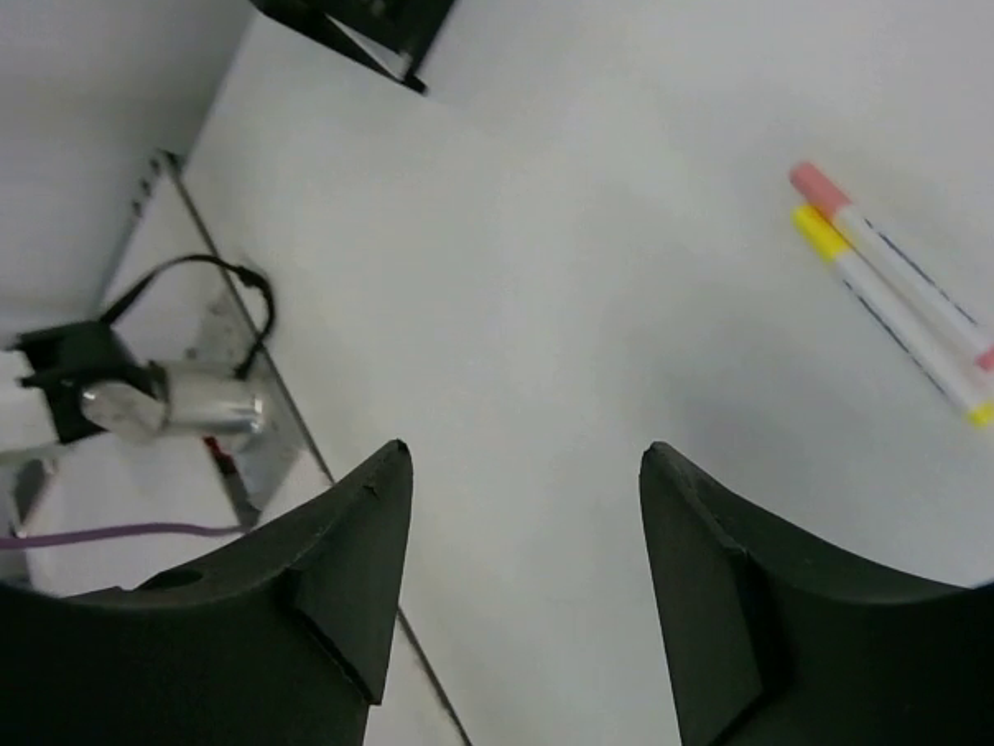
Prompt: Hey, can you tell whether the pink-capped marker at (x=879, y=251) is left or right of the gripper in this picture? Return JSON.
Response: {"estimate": "right"}

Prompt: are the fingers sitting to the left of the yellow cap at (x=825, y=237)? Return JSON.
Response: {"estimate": true}

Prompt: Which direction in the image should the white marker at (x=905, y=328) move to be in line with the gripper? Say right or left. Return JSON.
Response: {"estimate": "left"}

